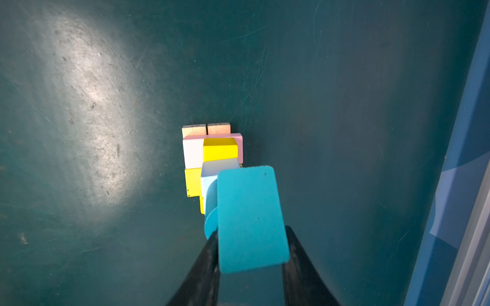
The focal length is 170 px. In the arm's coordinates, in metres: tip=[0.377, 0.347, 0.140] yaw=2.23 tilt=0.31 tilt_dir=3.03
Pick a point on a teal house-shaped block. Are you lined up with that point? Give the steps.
Teal house-shaped block: pixel (249, 217)
Where the gripper would land: (223, 158)
Error right in the image ≈ -0.001 m
Error up in the image ≈ 0.021 m (as if seen from straight overhead; perspective puts the point's pixel below the landing spot)
Image right, in the arm's axes = (cos(yaw), sin(yaw)) = (cos(2.23), sin(2.23)) = (-0.612, 0.790)
Image up, in the arm's axes = (-sin(yaw), cos(yaw)) = (-0.790, -0.612)
Move = error right * image right + error up * image up = -0.001 * (-0.612, 0.790) + 0.021 * (-0.790, -0.612) = (-0.016, -0.014) m
Target = tip + move = (0.377, 0.347) + (-0.016, -0.014) = (0.361, 0.333) m
Length of the move = sqrt((-0.016)^2 + (-0.014)^2) = 0.021 m
Lined up (within 0.02 m)? 0.021 >= 0.02, so no
